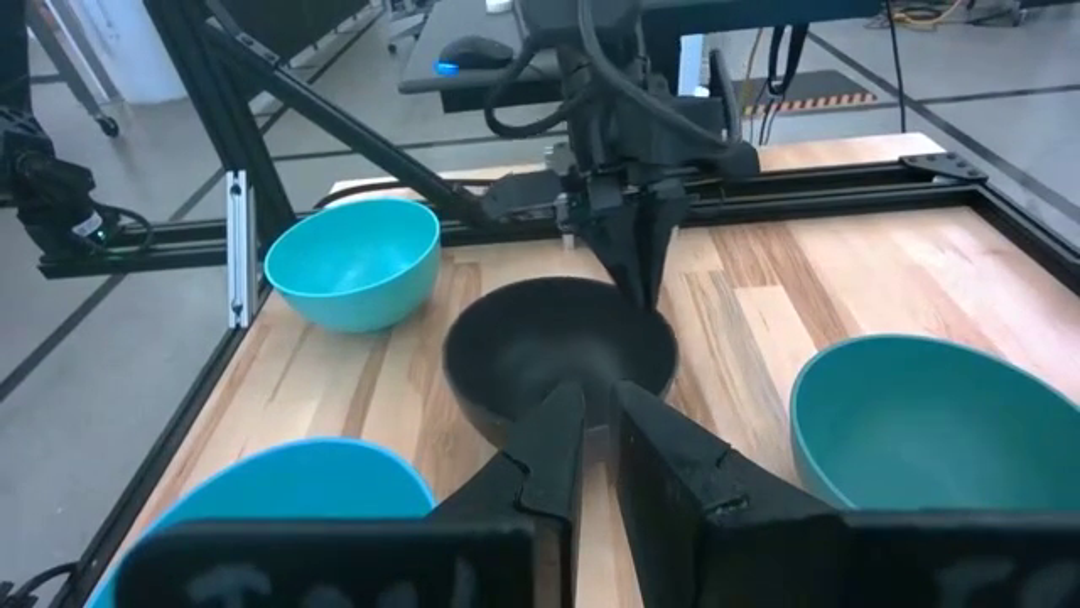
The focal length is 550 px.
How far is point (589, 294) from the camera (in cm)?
40.9
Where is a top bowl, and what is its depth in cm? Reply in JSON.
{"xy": [932, 429], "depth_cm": 34.0}
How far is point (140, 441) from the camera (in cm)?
149.8
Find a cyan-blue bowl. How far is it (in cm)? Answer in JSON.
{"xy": [355, 260], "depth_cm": 52.9}
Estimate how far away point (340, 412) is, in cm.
42.2
